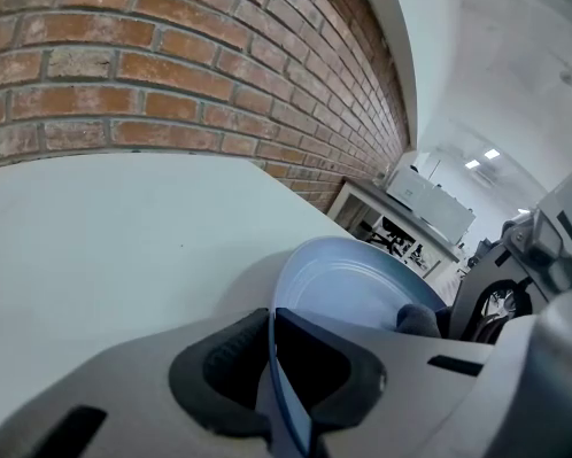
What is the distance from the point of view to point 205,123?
0.318 meters

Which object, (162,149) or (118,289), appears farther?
(162,149)

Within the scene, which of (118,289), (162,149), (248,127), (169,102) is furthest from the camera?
(248,127)

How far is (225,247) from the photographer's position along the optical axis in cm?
17.1

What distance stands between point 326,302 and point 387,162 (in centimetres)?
204.2

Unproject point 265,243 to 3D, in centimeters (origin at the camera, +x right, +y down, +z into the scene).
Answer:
(-2.3, 1.8, 20.2)

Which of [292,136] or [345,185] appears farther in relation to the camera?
[345,185]

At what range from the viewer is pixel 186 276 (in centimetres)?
12.7

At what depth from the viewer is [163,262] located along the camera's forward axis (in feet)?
0.413

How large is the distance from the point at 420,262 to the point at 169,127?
3275mm

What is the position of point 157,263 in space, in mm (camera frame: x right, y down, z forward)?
(-106, 30, 122)

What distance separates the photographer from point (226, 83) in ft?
0.949

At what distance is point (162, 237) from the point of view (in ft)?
0.474

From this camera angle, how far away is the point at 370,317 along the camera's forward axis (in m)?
0.171

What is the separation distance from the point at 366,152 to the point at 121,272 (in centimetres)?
132.7

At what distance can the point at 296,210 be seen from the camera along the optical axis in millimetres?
310

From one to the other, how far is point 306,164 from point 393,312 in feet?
2.063
